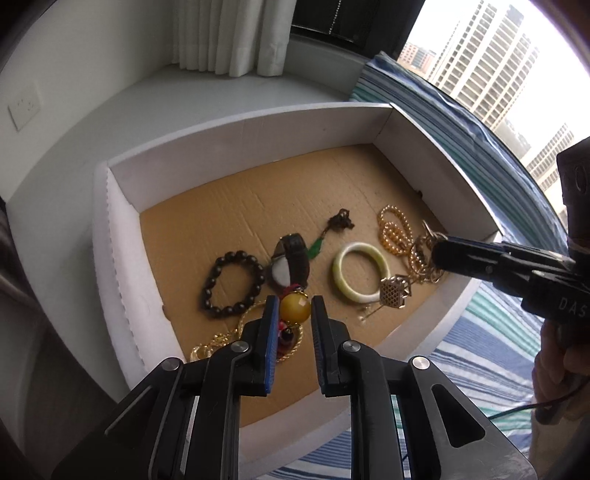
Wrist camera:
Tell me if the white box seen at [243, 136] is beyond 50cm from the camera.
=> Nope.
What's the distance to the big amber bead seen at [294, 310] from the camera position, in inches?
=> About 4.4in.
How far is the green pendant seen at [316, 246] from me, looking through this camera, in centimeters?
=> About 28.0cm.
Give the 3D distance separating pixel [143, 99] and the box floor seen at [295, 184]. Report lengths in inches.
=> About 18.6in.
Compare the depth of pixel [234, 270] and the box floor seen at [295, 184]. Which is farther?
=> The box floor seen at [295, 184].
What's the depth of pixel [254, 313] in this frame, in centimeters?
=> About 23.2cm.
